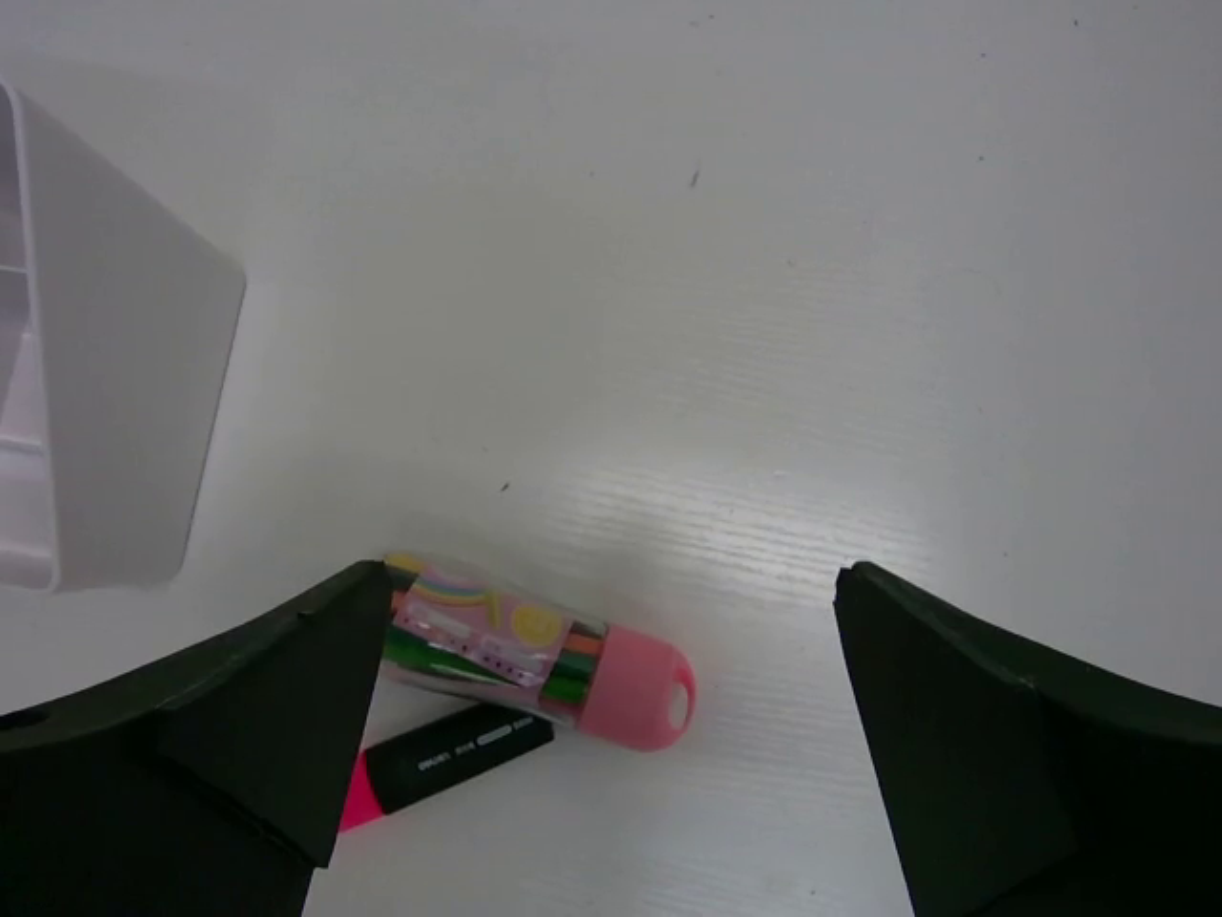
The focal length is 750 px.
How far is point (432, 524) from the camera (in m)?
0.320
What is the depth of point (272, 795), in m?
0.098
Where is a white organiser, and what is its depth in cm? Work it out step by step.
Pixel: (121, 304)
Opposite edges: (122, 176), (122, 583)
Span in the image = 583 - 176 = 407 px
Real span ≈ 14.6 cm
Distance from the camera = focal length · real span / span in the image = 750 · 14.6 / 407 = 26.9 cm
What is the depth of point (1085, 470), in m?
0.322
